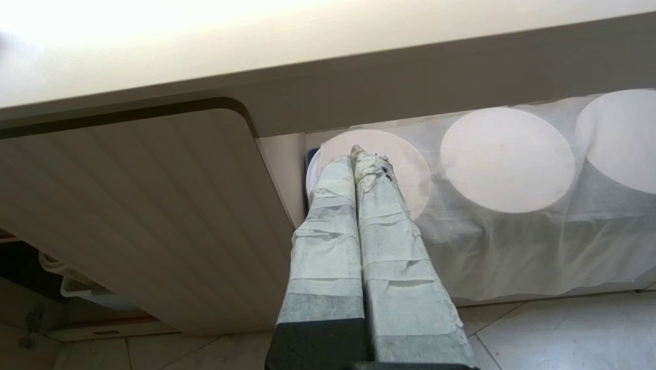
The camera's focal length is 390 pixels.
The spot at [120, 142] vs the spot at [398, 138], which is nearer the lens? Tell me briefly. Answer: The spot at [120, 142] is in front.
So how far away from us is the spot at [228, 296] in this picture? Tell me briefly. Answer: Looks like 84.9 cm.
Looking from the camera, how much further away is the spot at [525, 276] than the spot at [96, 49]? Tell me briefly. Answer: The spot at [525, 276] sits 44.6 cm further back.
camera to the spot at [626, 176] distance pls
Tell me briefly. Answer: It's about 73.0 cm away.
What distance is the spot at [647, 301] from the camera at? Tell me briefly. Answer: Estimated at 105.4 cm.
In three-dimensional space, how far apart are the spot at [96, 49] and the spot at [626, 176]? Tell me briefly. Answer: Around 88.1 cm.
